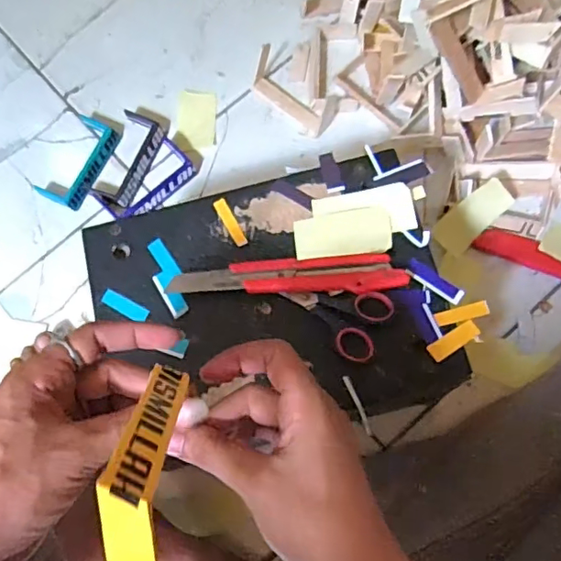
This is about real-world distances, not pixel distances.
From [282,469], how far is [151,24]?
1.983 feet

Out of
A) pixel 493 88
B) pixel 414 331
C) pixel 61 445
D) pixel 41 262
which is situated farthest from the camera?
pixel 41 262

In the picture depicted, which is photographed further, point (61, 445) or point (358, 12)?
point (358, 12)

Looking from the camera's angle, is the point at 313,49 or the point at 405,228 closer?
the point at 405,228

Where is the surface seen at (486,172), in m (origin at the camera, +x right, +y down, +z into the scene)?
(0.216, -0.112, 0.587)

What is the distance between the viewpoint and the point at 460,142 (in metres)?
0.577

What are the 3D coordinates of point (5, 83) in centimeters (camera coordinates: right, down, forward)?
(-33.4, -23.8, 67.8)

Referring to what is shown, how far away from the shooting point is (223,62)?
2.187ft

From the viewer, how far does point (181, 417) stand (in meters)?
0.286

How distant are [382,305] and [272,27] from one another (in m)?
0.417

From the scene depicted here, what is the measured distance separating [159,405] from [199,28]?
56.2 cm

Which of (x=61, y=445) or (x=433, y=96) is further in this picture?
(x=433, y=96)

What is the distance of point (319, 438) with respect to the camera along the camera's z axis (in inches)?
10.88

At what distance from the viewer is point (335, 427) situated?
0.283 meters

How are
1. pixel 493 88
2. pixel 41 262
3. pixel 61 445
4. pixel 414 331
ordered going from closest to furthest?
pixel 61 445 < pixel 414 331 < pixel 493 88 < pixel 41 262

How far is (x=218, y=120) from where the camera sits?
0.644m

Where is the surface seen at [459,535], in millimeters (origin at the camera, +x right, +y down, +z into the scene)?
(143, 204, 431)

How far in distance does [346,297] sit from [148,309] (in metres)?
0.159

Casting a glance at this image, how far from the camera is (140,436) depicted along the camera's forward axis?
0.232m

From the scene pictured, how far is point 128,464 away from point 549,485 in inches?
13.39

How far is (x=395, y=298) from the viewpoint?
1.396ft

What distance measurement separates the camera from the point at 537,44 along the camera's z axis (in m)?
0.519

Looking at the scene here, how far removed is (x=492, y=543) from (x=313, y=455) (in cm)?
23.6
